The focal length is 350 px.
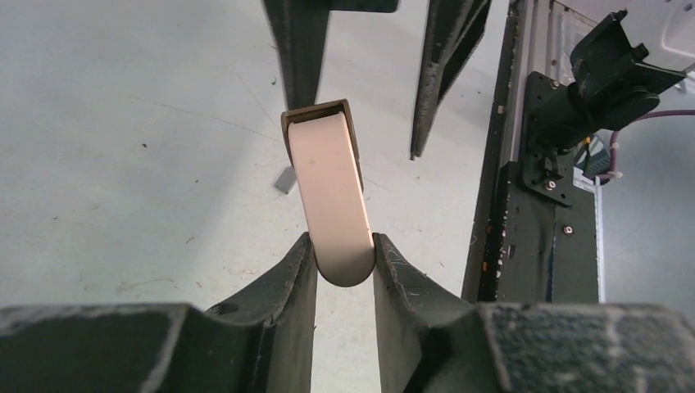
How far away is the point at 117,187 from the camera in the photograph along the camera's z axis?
28.7 centimetres

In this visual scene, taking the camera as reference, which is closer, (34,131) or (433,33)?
(433,33)

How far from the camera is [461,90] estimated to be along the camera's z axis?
448mm

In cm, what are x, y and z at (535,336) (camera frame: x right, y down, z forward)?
(1.7, 1.3, 3.2)

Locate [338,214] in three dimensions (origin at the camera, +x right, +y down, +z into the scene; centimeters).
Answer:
(-0.4, 0.6, 12.5)

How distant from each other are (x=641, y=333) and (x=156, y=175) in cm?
33.1

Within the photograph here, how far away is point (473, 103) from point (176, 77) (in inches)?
13.45

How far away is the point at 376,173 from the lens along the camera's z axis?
14.23 inches

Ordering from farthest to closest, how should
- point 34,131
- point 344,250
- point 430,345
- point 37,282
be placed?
point 34,131
point 37,282
point 344,250
point 430,345

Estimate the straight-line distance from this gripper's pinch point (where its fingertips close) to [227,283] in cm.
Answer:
17.0

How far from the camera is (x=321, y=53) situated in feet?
0.602

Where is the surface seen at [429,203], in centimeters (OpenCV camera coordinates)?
(8.2, 0.6, 36.5)

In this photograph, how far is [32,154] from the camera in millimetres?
279

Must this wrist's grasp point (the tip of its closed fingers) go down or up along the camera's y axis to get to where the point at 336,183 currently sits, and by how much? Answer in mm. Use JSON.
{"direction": "up", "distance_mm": 23}

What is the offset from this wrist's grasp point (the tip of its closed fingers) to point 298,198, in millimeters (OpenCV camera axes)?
(-45, -17, 178)

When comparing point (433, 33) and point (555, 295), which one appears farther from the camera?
point (555, 295)

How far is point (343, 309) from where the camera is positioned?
29.8 centimetres

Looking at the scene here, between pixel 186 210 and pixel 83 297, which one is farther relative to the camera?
pixel 186 210

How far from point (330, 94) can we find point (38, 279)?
29.9 cm

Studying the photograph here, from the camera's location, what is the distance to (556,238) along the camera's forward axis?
386 mm

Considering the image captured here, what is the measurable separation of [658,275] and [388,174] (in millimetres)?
345

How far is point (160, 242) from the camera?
0.279 metres

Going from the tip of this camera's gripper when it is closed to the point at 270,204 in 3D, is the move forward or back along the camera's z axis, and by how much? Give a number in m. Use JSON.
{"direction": "forward", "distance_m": 0.168}

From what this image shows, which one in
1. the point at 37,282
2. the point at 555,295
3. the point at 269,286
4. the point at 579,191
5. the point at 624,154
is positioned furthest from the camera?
the point at 624,154

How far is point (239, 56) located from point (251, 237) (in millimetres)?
203

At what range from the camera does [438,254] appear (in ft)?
1.129

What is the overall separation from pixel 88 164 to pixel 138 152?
38 millimetres
